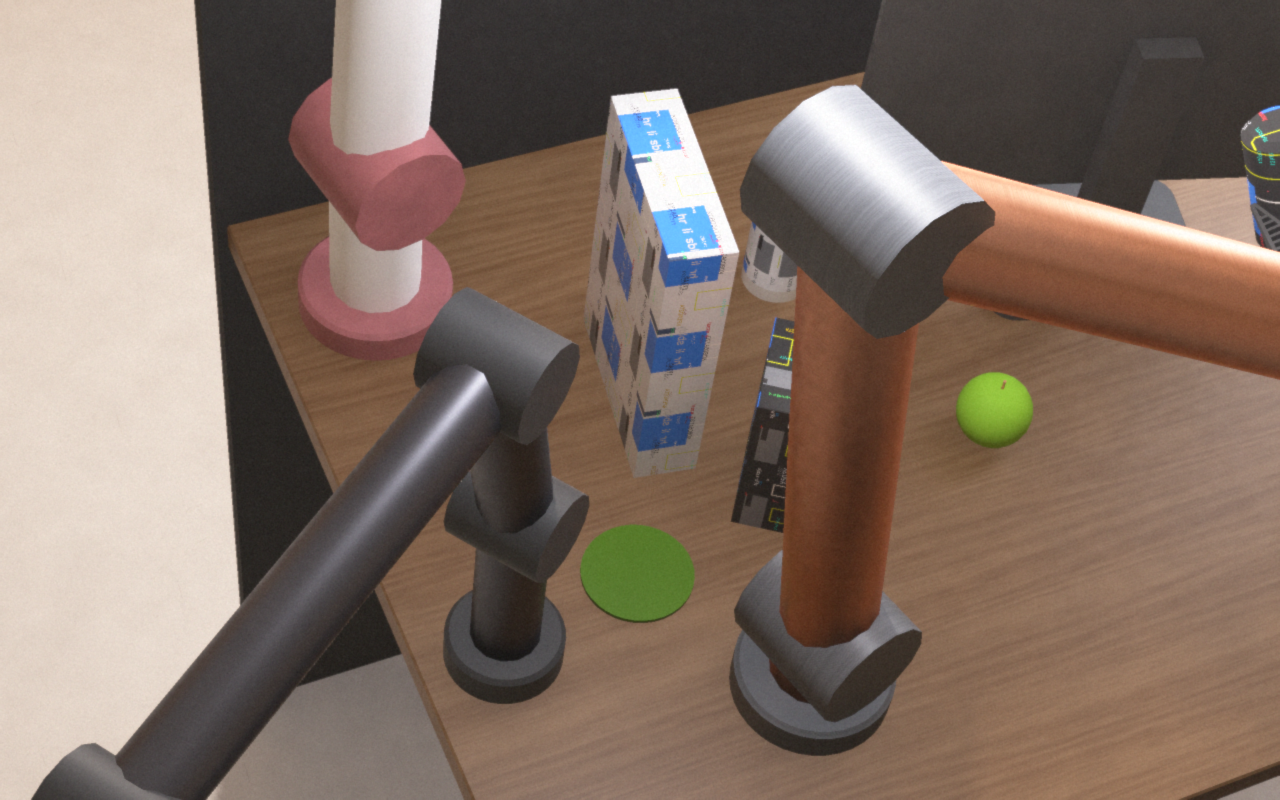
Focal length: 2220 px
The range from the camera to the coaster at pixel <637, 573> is 1.8 m.
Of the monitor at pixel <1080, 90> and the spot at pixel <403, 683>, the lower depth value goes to the monitor at pixel <1080, 90>.
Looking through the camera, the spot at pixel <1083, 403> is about 2.0 m away.
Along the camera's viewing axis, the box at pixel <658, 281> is 1.7 m out.
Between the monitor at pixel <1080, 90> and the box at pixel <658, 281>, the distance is 0.5 m.
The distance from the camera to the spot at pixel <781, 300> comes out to 2.1 m.
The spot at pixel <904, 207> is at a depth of 1.2 m.
